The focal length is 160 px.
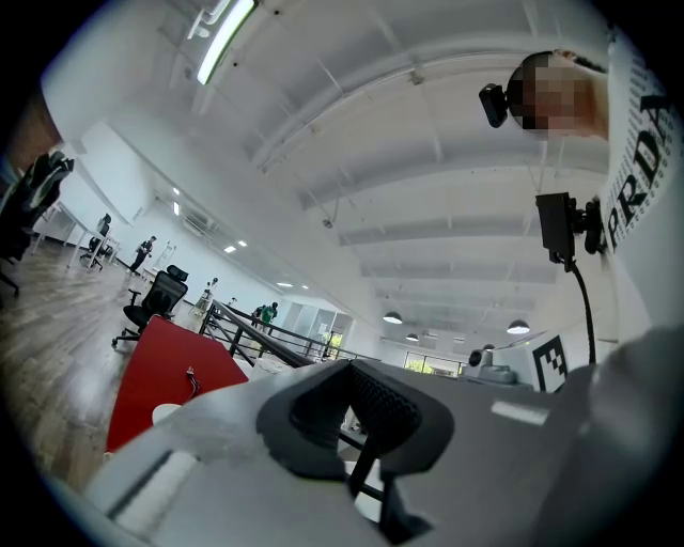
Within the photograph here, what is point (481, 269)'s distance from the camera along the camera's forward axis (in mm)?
3120

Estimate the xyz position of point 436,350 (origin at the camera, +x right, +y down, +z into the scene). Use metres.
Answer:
(3.227, 2.562, 4.925)

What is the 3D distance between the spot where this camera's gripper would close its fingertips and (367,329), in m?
6.002

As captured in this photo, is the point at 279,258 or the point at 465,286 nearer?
the point at 279,258

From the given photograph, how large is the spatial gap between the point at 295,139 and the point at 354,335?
5.327m

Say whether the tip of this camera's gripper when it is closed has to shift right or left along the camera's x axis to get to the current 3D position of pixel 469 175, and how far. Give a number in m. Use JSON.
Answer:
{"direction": "right", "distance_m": 1.582}

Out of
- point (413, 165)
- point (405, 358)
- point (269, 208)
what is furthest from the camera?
point (405, 358)

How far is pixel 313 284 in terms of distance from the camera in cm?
373.2

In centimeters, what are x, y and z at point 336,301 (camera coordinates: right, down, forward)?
(-22.0, 65.5, 435.5)

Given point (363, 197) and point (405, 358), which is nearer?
point (363, 197)

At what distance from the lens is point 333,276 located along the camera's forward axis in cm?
416.2

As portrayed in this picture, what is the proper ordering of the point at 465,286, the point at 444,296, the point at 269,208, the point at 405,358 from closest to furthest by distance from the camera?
the point at 269,208
the point at 465,286
the point at 444,296
the point at 405,358

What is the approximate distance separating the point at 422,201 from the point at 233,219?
10.151 feet

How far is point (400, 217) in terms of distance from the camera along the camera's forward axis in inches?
112.53

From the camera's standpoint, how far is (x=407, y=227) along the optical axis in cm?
301.0

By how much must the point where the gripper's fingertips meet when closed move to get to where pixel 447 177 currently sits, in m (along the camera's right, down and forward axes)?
(1.338, -1.364, 1.593)

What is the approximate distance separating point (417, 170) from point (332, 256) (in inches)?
107.57

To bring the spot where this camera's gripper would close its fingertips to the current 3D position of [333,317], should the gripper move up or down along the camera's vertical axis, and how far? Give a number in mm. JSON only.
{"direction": "down", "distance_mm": 1350}

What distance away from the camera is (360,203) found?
9.324 feet

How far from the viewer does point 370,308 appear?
18.468ft

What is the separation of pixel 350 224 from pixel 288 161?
5.811ft

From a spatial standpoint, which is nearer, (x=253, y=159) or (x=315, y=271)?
(x=253, y=159)

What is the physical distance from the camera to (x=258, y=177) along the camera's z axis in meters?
2.412

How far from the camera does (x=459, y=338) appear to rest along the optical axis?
4.627m

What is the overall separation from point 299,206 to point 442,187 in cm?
268.6

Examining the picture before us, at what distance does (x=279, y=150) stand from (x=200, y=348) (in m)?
2.640

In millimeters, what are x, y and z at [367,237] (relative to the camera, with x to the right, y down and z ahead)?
(519, -912, 3579)
